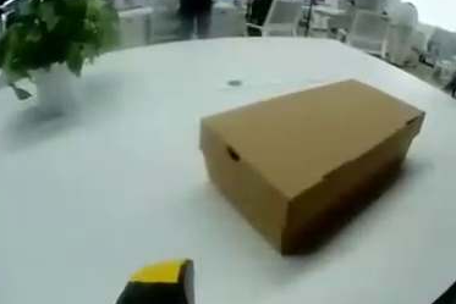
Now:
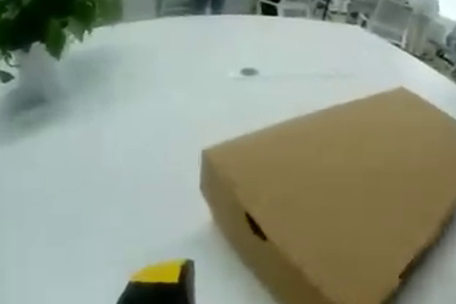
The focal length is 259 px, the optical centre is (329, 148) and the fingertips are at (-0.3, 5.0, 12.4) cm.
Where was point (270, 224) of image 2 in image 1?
[249, 153]
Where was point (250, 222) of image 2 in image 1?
[231, 155]
